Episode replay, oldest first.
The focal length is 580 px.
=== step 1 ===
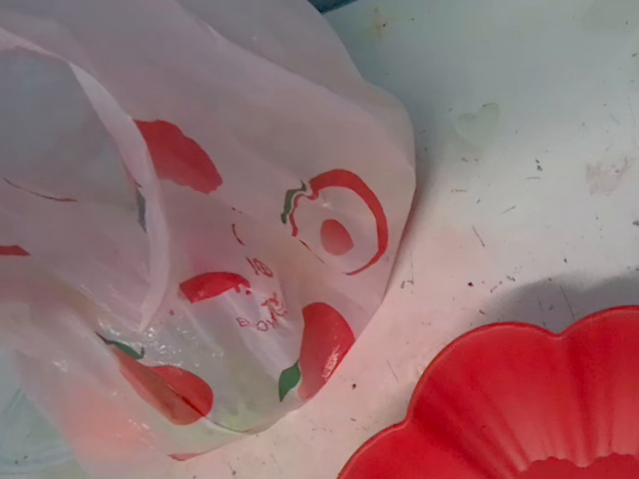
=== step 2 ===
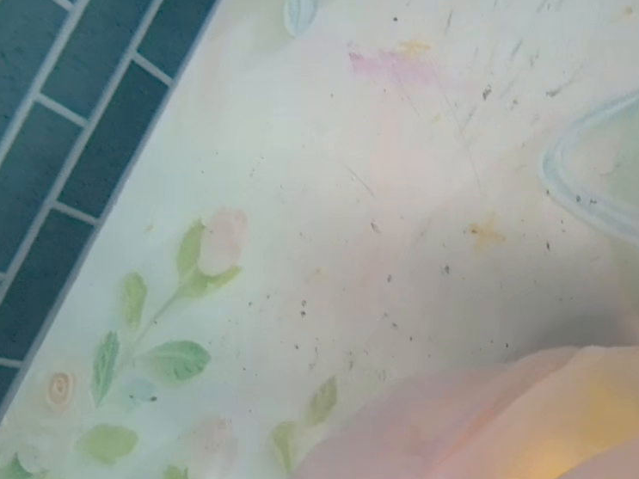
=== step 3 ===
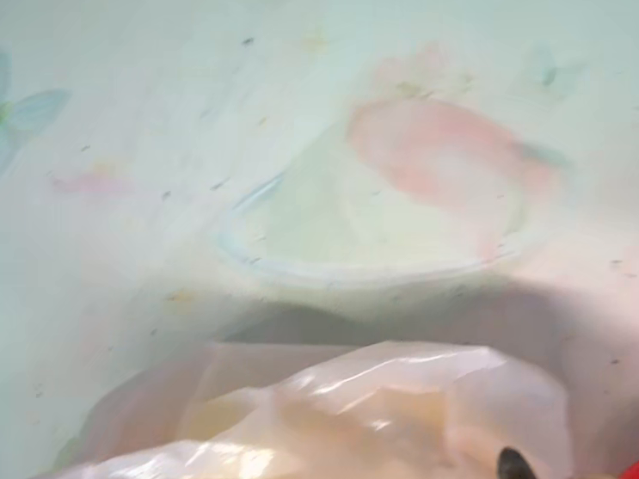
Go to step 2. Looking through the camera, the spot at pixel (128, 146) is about 58.2 cm away.
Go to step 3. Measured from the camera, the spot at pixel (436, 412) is 30.1 cm away.
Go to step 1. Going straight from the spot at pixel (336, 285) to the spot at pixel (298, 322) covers 3.0 cm.
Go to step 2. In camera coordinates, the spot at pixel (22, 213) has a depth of 55.2 cm.
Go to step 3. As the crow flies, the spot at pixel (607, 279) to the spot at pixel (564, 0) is 21.6 cm.
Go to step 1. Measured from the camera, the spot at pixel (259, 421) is 37.3 cm away.
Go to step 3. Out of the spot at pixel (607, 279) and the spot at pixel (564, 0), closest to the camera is the spot at pixel (607, 279).
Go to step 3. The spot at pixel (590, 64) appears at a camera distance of 42.0 cm.
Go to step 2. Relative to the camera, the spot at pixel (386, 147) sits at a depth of 39.4 cm.
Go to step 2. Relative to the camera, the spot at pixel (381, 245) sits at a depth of 37.2 cm.
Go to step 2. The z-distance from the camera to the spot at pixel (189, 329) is 44.2 cm.
